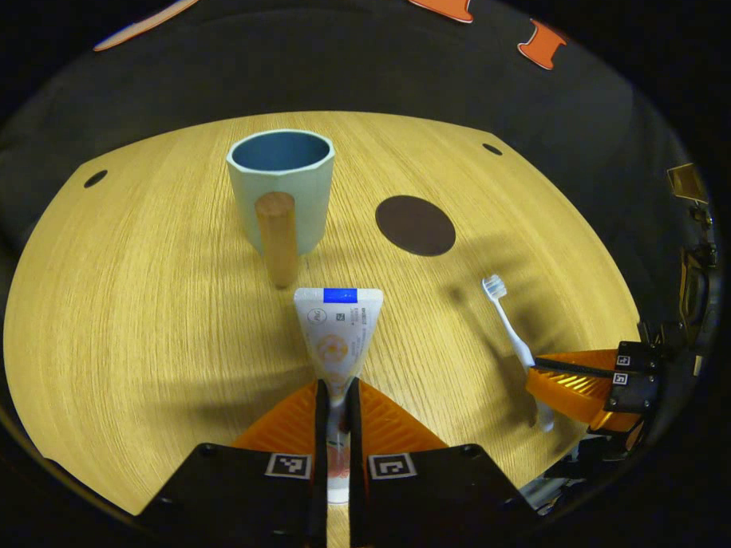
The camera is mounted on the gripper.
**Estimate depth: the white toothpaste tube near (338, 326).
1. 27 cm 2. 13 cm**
2

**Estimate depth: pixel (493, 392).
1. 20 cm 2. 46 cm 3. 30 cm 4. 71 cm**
1

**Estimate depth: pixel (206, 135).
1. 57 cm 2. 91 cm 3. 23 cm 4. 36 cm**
4

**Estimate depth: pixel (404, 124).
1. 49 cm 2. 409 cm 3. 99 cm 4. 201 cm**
1

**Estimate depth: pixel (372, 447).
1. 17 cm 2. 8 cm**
2

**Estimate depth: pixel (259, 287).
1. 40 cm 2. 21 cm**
2

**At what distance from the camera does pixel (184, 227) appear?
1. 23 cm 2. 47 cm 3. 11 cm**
1

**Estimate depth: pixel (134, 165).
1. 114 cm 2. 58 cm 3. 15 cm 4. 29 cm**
4

